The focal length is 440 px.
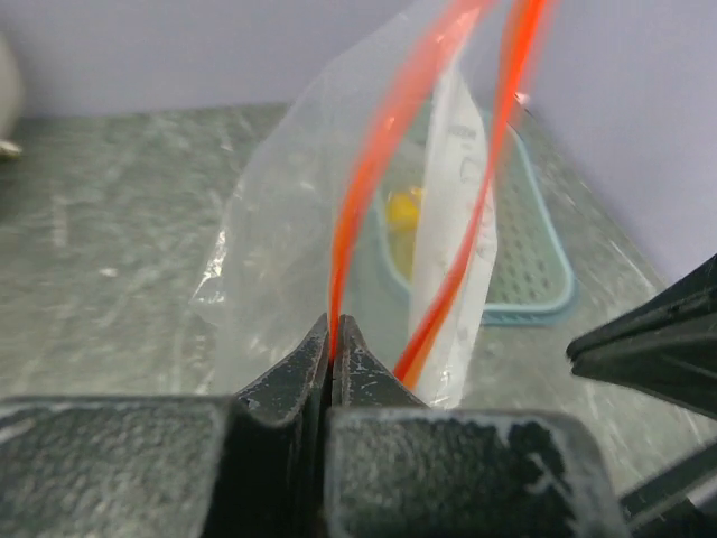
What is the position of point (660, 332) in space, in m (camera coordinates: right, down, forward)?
(0.138, 0.027, 0.198)

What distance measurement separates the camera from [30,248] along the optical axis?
494mm

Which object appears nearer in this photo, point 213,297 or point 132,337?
point 132,337

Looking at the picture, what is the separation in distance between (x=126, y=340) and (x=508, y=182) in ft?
2.026

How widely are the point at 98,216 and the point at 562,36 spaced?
85.3 centimetres

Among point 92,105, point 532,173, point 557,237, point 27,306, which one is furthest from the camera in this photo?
point 532,173

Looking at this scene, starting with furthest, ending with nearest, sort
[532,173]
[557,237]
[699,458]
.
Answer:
1. [532,173]
2. [557,237]
3. [699,458]

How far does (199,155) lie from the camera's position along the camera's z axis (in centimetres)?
62.5

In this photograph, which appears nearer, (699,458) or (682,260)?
(699,458)

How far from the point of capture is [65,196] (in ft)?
1.770

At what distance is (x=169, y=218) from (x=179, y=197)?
0.117 feet

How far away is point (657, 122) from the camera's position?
704mm

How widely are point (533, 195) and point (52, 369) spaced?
2.344 ft

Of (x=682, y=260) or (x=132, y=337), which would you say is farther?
(x=682, y=260)

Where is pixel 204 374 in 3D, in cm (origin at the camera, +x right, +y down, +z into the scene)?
(-16.2, 10.9, 46.3)

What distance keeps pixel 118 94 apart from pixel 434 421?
72.1 cm

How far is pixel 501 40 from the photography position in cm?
77.5

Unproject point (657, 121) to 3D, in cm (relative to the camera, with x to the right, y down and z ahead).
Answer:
(48.6, -24.4, 70.3)

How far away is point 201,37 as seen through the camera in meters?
0.590

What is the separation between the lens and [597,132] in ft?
2.633

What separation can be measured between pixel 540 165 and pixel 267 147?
490 millimetres

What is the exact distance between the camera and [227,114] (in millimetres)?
682

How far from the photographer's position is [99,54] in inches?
22.00
